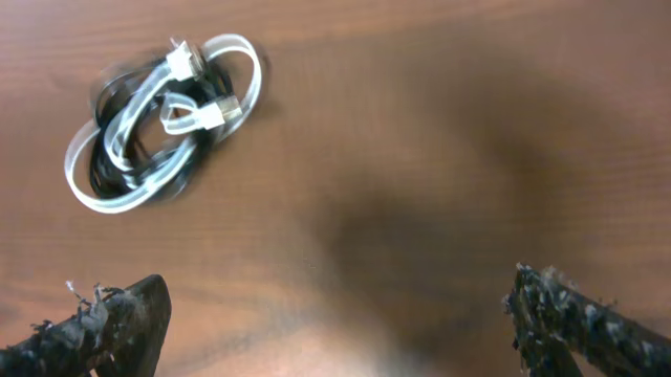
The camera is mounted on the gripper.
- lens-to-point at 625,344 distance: 61 mm
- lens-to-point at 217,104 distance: 187 mm
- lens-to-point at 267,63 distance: 240 mm
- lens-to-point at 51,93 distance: 283 mm
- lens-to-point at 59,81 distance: 287 mm
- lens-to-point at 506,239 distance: 163 mm
